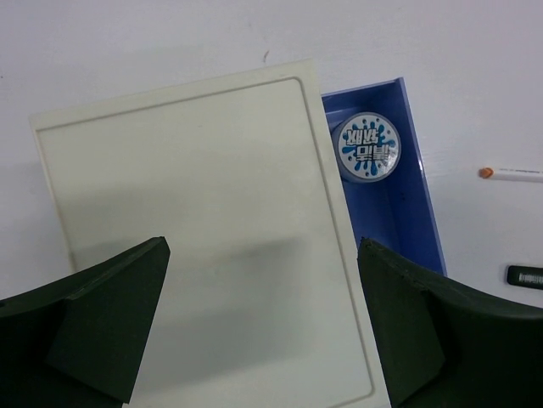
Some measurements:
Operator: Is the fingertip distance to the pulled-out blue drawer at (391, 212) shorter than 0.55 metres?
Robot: yes
